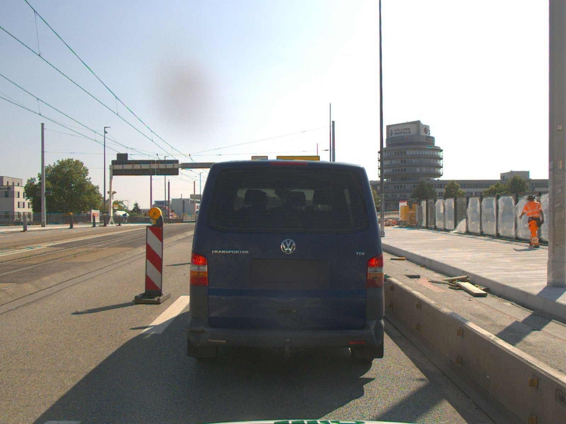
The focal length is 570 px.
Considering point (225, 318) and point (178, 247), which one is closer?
point (225, 318)

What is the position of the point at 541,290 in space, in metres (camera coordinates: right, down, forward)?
(4.49, 1.31, 9.90)

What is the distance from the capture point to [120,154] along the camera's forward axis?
7835 cm

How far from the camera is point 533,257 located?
50.2 feet

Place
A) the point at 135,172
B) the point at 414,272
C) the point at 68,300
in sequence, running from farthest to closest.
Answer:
1. the point at 135,172
2. the point at 414,272
3. the point at 68,300

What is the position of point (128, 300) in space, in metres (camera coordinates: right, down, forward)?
(-2.54, 1.39, 9.44)

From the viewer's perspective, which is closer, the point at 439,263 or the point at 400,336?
the point at 400,336

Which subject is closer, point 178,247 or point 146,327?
point 146,327

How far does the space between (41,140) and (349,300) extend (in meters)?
57.2

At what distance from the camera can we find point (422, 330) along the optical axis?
6.74 metres

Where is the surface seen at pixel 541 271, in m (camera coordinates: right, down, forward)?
(5.70, 1.24, 12.52)

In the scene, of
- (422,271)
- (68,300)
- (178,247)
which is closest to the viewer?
(68,300)

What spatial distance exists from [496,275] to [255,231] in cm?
866

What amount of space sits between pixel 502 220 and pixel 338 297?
21.8m

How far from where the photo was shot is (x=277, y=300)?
4954 mm

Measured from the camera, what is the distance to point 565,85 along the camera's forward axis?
407 inches

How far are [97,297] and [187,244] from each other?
14.1 metres

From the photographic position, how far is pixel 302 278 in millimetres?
5066

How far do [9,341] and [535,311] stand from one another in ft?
25.6

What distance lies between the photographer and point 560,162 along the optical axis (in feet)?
33.9

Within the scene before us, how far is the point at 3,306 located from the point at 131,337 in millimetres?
3016

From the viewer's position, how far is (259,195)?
506cm

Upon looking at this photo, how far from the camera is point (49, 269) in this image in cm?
1237
